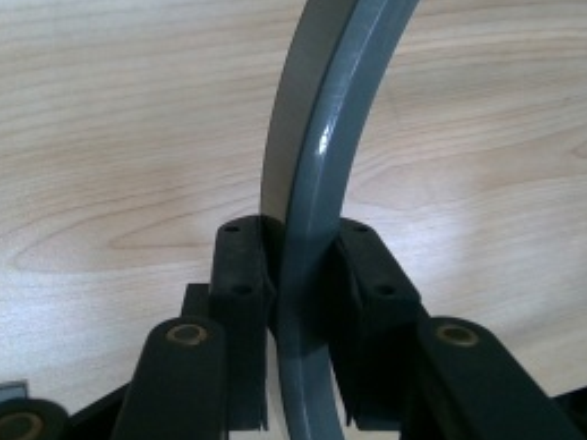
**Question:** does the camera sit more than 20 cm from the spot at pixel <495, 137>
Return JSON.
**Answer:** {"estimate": true}

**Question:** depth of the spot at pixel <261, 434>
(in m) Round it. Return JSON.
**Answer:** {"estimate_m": 0.24}

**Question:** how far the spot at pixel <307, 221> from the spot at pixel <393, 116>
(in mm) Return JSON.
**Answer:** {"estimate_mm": 160}

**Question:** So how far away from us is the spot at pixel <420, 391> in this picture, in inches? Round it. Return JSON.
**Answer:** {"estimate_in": 3}

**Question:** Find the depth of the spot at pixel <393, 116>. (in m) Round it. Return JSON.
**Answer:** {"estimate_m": 0.23}

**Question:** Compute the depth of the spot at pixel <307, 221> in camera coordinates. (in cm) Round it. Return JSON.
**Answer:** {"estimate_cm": 9}

